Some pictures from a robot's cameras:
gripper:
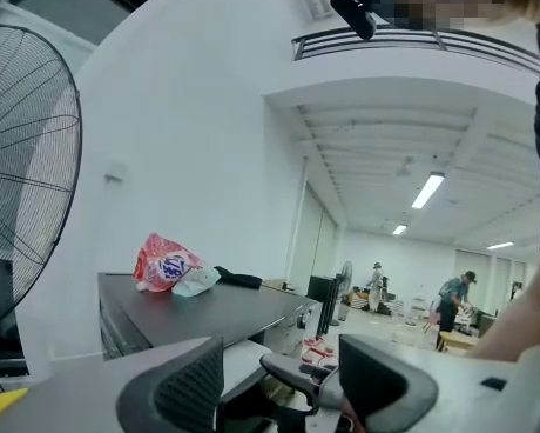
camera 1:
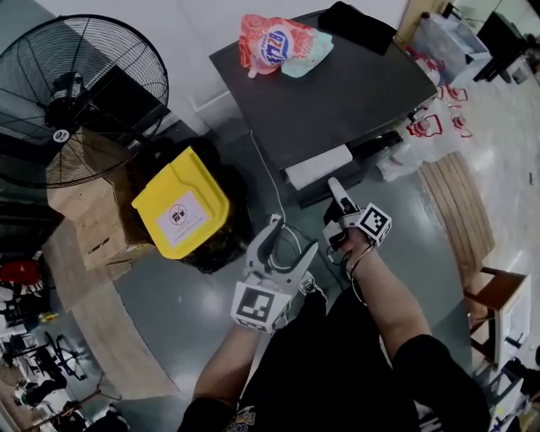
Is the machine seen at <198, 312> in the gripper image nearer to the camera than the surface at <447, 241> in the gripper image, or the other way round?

The machine seen at <198, 312> in the gripper image.

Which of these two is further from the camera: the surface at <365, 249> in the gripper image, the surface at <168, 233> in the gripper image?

The surface at <365, 249> in the gripper image.

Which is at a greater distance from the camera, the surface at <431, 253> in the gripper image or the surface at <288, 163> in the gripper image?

The surface at <431, 253> in the gripper image.

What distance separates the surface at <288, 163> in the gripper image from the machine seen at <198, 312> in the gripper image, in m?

2.01 m.

